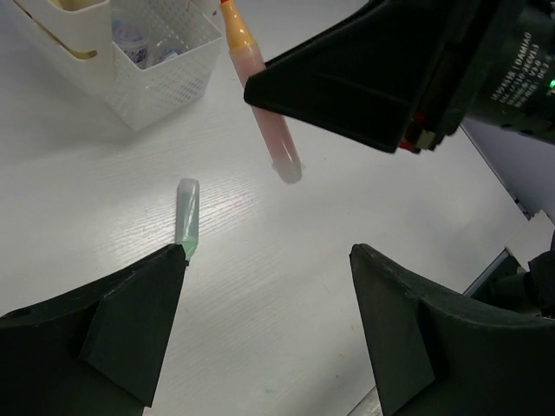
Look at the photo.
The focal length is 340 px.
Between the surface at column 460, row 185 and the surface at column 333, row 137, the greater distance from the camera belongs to the surface at column 460, row 185.
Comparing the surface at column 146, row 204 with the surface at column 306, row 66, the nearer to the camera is the surface at column 306, row 66.
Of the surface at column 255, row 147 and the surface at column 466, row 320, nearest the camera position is the surface at column 466, row 320.
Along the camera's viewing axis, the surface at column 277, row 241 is 42.1 cm out.
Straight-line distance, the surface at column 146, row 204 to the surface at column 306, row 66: 27.3 cm.
